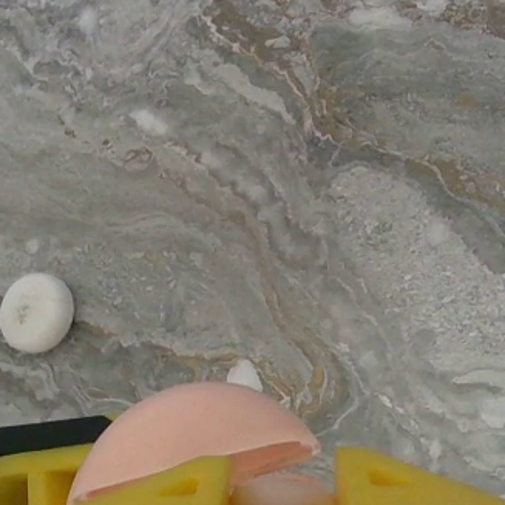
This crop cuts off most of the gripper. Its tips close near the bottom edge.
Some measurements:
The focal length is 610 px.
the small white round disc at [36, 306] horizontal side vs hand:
left
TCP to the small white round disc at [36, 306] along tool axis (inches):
9.7
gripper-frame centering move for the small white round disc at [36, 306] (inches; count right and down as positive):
(-5.7, 4.4)
